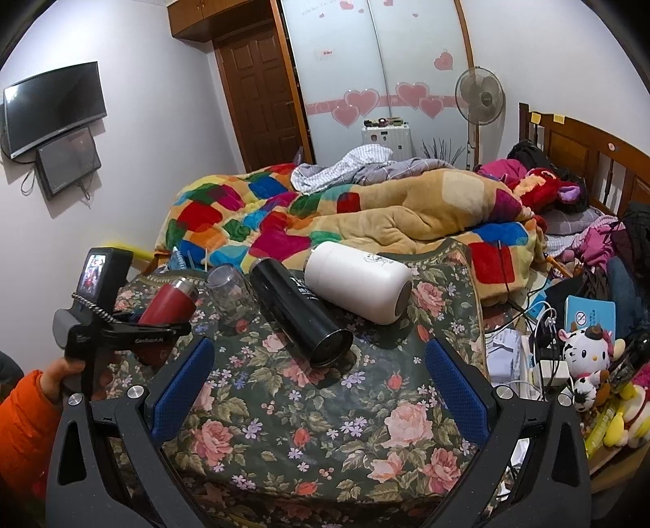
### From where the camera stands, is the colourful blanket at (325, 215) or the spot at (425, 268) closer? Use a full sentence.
The colourful blanket at (325, 215) and the spot at (425, 268) differ in depth, and the closer of them is the spot at (425, 268).

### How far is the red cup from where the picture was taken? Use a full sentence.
The red cup lies at roughly 282 millimetres from the camera.

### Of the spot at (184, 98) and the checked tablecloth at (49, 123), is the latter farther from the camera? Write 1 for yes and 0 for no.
I can't spot any checked tablecloth.

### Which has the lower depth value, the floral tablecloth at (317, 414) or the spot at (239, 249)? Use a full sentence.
Looking at the floral tablecloth at (317, 414) and the spot at (239, 249), what sits nearer the lens is the floral tablecloth at (317, 414).

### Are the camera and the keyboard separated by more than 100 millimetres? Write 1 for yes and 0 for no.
I don't see a keyboard.

